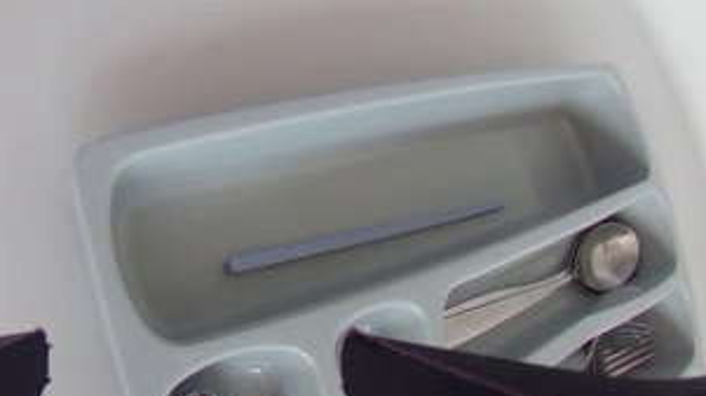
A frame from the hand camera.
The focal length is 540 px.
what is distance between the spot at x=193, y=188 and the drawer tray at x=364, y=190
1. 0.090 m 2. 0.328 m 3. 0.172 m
1. 0.090 m
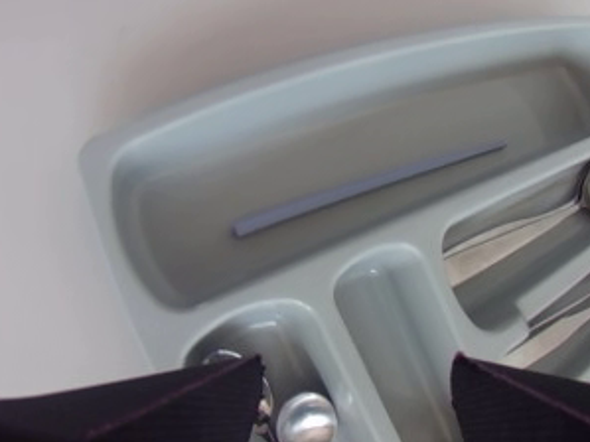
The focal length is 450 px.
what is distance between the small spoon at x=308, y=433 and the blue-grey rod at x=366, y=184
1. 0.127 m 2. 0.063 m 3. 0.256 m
1. 0.127 m
